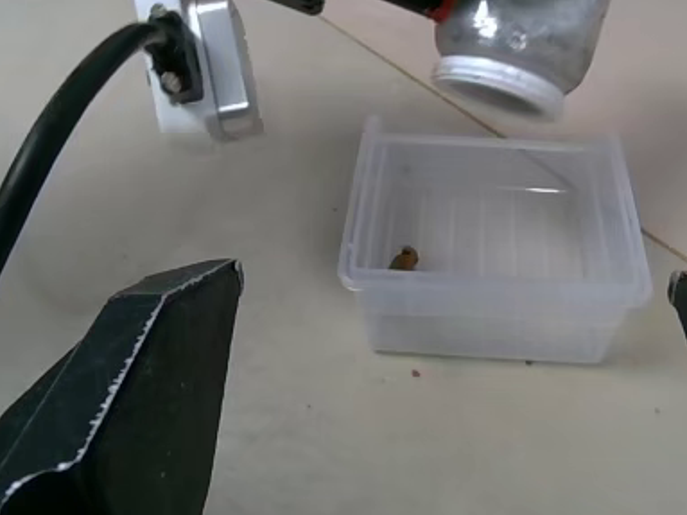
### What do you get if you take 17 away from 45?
28

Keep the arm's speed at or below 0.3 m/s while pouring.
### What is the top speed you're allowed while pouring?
0.3 m/s

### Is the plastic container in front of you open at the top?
Yes, it's open.

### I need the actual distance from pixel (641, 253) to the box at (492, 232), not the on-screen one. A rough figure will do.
0.07 m

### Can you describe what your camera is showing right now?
I'm looking down at a pale surface with a translucent plastic container that has a small brown item inside. A clear jar with a white rim is tipped near the container, and a dark gripper finger reaches in from the lower left. A black cable runs to a silver fitting at the upper left.

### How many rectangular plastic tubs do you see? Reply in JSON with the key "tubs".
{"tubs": 1}

